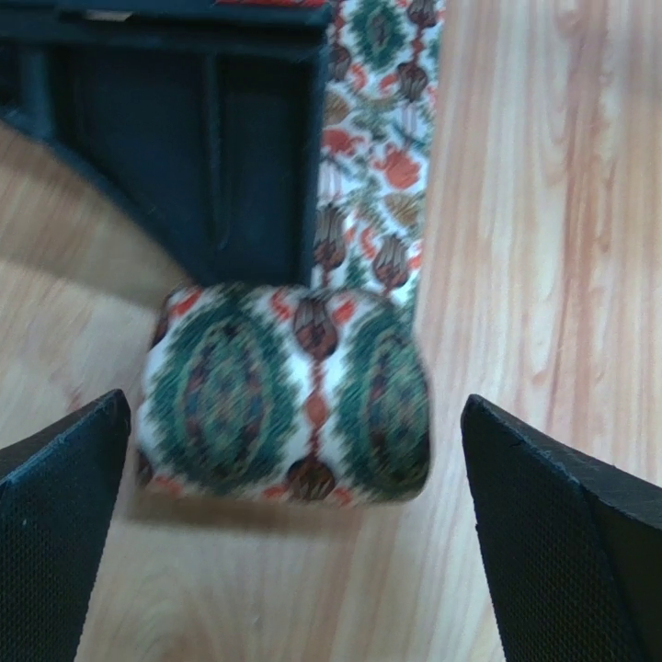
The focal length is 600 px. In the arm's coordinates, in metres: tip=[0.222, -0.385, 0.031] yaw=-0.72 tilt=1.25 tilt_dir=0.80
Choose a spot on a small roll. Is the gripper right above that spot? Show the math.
Small roll: at (285, 410)
Where the gripper would land: (293, 413)
Offset right in the picture ≈ -0.007 m
Offset up in the picture ≈ -0.007 m
Picture right, in the arm's axes = (cos(yaw), sin(yaw)) = (cos(-0.72), sin(-0.72)) = (0.752, -0.659)
Picture up, in the arm's axes = (-sin(yaw), cos(yaw)) = (0.659, 0.752)
Move = offset right × picture right + offset up × picture up = -0.007 × (0.752, -0.659) + (-0.007) × (0.659, 0.752) = (-0.010, -0.001) m
Goal = tip + move = (0.222, -0.385) + (-0.010, -0.001) = (0.212, -0.386) m
Distance to move = √((-0.010)² + (-0.001)²) = 0.010 m
Lined up (within 0.02 m)? 0.010 < 0.02, so yes
